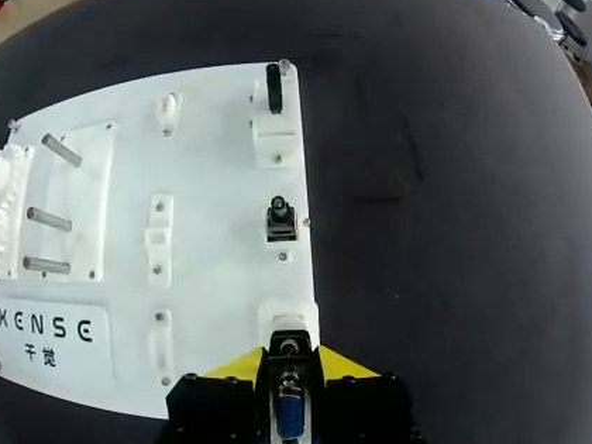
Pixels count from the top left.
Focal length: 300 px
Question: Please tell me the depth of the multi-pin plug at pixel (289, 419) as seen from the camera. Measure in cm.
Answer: 8.8 centimetres

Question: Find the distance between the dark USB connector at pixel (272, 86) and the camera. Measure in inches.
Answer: 6.0 inches

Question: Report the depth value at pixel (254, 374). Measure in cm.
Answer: 8.3 centimetres

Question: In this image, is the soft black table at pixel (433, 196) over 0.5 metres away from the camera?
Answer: No

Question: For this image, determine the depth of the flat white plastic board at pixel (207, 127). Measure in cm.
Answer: 19.5 centimetres

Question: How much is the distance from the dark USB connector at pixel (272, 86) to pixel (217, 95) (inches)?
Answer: 2.7 inches

